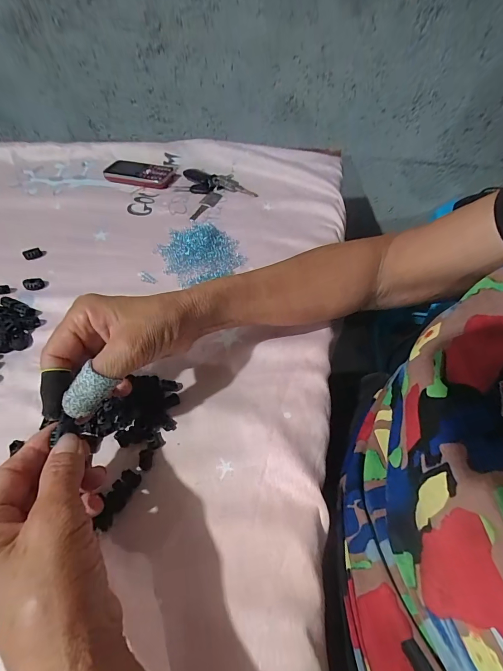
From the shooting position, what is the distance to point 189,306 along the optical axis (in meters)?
0.261

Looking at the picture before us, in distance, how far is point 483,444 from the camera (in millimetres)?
170

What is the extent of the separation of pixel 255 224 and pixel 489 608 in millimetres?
443

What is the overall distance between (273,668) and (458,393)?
19.3cm

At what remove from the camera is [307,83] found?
647mm

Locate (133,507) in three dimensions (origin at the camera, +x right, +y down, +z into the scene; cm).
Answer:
(-8.9, 13.0, 24.9)

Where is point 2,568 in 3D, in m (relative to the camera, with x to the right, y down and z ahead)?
(-0.116, 0.108, 0.154)

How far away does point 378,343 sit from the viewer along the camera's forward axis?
0.771m

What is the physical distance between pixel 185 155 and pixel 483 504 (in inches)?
25.70

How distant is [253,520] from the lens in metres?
0.238

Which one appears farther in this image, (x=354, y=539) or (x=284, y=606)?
(x=354, y=539)

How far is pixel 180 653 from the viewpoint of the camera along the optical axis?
194 millimetres

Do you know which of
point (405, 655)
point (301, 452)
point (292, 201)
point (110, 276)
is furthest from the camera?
point (292, 201)

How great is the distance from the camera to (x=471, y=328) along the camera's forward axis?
21.9cm

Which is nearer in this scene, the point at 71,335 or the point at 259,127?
the point at 71,335

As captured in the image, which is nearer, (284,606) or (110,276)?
(284,606)

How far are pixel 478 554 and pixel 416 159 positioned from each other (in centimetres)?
72.2

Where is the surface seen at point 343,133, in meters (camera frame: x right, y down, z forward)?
(0.189, -0.416, 0.678)

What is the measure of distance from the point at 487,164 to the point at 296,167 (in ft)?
1.242

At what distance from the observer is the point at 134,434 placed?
282 mm

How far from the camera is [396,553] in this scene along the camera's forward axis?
0.673ft

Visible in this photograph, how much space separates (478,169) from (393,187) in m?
0.152

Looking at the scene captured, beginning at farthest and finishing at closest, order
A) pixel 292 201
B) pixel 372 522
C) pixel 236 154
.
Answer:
1. pixel 236 154
2. pixel 292 201
3. pixel 372 522
